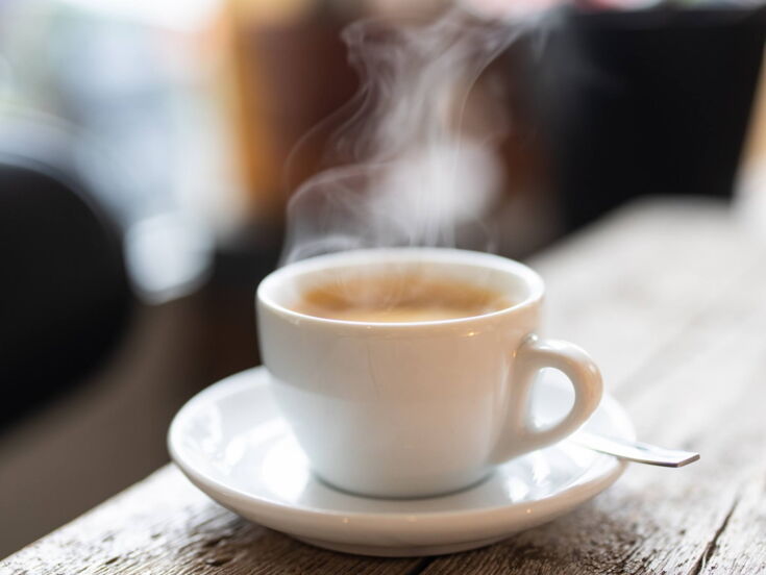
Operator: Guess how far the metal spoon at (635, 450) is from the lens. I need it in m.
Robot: About 0.380m.
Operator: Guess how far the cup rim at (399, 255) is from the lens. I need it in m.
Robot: About 0.430m.
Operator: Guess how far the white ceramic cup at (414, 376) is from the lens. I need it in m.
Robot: About 0.365m.
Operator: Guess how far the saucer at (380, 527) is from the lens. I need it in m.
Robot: About 0.352m.
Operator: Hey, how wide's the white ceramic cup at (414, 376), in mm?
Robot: About 100mm.
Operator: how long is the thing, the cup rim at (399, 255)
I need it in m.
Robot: About 0.096m.
